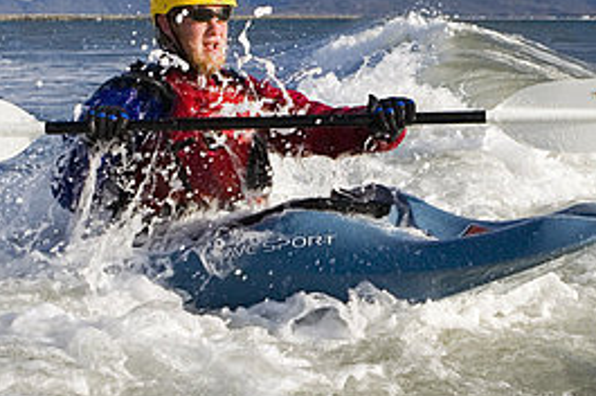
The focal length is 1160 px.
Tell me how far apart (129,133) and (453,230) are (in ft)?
5.26

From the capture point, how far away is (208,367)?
14.9ft

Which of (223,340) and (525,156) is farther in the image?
(525,156)

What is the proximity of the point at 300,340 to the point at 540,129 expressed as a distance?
81.7 inches

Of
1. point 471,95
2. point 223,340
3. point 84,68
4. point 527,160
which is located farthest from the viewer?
point 84,68

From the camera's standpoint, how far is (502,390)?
4.34m

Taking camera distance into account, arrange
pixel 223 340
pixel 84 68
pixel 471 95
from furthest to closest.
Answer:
pixel 84 68
pixel 471 95
pixel 223 340

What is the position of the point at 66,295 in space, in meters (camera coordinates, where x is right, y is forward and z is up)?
(-1.05, 5.50, -0.44)

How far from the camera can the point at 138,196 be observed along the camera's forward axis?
5.55 meters

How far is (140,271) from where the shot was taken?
5445mm

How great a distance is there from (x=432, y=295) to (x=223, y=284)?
0.93 metres

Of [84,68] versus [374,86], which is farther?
[84,68]

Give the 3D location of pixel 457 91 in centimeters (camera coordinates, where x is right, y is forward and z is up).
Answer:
(213, 1535, 143)

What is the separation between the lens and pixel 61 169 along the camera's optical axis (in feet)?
18.6

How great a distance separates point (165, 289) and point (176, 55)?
116 centimetres

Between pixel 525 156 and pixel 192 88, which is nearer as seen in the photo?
pixel 192 88

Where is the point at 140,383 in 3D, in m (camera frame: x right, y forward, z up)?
(-0.57, 4.41, -0.68)

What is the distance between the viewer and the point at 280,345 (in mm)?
4863

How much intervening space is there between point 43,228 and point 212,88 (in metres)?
1.52

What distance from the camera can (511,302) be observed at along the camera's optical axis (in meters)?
5.39

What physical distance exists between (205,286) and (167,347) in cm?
59

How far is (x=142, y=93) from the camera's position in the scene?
5.49 m

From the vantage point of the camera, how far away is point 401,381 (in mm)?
4431
